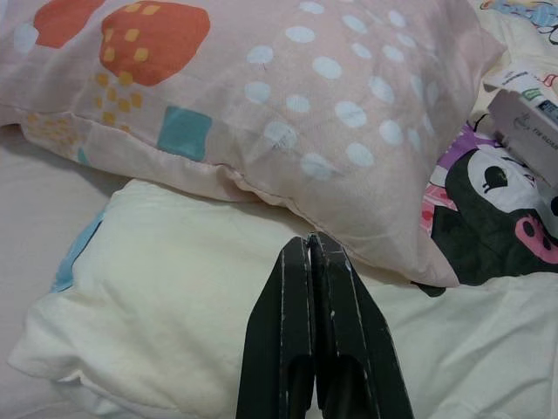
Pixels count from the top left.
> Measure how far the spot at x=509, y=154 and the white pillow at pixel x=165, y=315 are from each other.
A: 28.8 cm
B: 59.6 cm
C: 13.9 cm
A
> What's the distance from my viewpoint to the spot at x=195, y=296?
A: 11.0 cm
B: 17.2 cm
B
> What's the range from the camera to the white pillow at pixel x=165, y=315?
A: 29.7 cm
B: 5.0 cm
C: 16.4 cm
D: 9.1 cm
C
